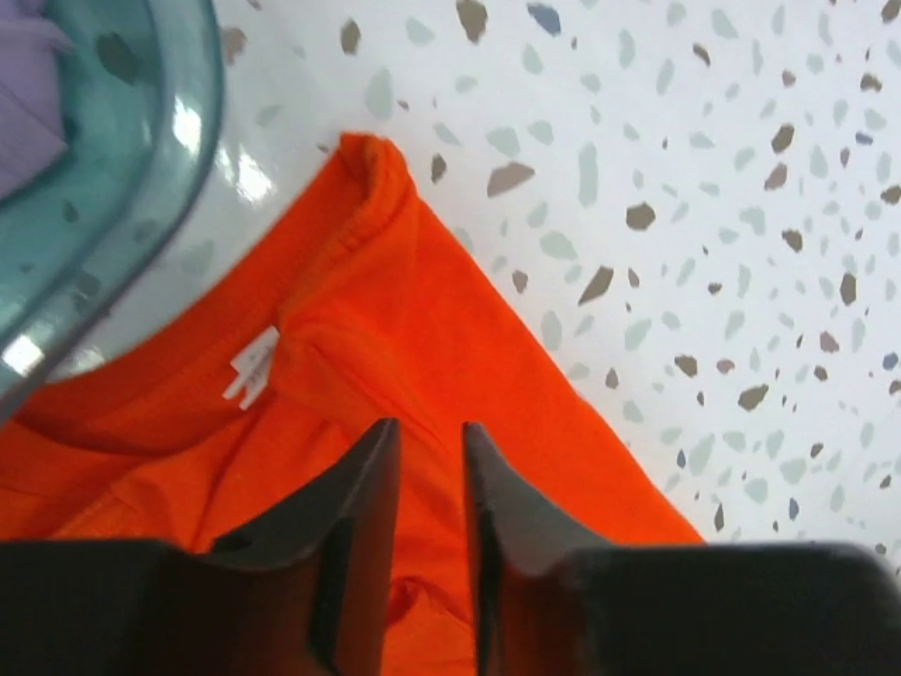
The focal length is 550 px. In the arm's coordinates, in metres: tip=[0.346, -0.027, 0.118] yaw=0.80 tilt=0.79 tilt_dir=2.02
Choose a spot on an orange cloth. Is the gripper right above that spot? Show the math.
Orange cloth: pixel (135, 449)
Spot straight below the gripper: (366, 376)
Error right in the image ≈ -0.092 m
Error up in the image ≈ -0.026 m
Image right, in the arm's axes = (cos(yaw), sin(yaw)) = (cos(0.80), sin(0.80)) = (0.697, 0.717)
Image up, in the arm's axes = (-sin(yaw), cos(yaw)) = (-0.717, 0.697)
Move = error right · image right + error up · image up = -0.092 · (0.697, 0.717) + (-0.026) · (-0.717, 0.697) = (-0.045, -0.084) m
Target = tip + move = (0.346, -0.027) + (-0.045, -0.084) = (0.301, -0.111) m
Distance to move = √((-0.045)² + (-0.084)²) = 0.095 m
Lined up (within 0.02 m)? 0.095 ≥ 0.02, so no
